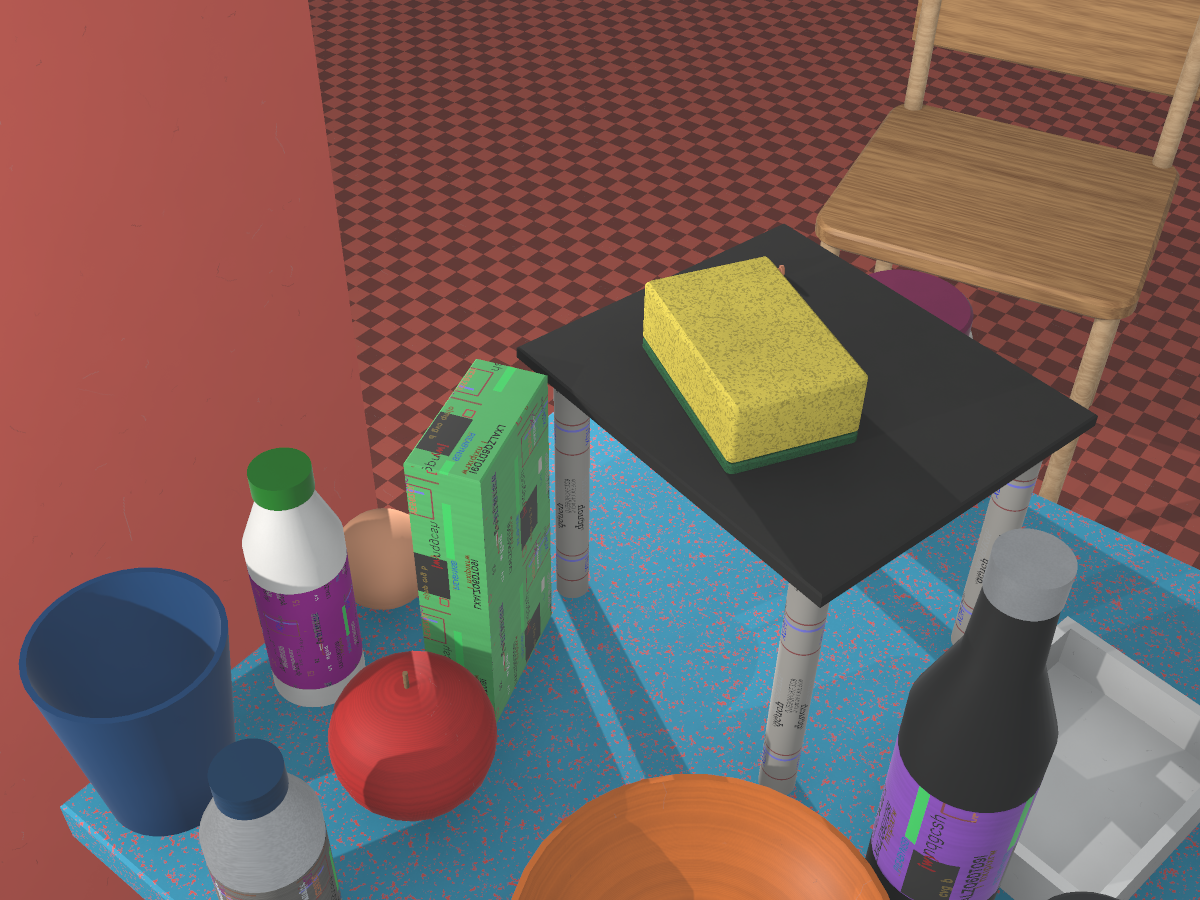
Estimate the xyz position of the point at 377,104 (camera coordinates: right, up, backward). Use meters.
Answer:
(-0.505, 0.784, -3.059)

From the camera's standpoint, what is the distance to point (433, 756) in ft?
2.030

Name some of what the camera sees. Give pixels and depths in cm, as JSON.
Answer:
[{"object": "box", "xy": [484, 525], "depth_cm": 60.9}, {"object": "cup", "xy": [133, 669], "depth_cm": 66.8}]

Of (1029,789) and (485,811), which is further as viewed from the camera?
(485,811)

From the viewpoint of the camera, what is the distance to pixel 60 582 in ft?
3.602

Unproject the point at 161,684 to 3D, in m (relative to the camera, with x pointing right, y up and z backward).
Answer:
(-0.221, -0.118, -0.679)

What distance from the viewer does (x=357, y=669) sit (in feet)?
2.356

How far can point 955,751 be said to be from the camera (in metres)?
0.524

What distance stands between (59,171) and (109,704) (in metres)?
0.436

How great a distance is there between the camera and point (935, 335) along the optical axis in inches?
26.79

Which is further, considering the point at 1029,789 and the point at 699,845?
the point at 699,845

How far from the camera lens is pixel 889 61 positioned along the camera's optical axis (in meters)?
3.251

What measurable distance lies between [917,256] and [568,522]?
120.8 centimetres

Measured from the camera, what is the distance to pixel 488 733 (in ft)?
2.106

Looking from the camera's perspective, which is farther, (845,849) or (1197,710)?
(1197,710)

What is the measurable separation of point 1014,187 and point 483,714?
153.9 cm

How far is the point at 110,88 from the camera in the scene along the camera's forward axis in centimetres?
93.8

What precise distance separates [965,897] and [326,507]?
34.2 cm
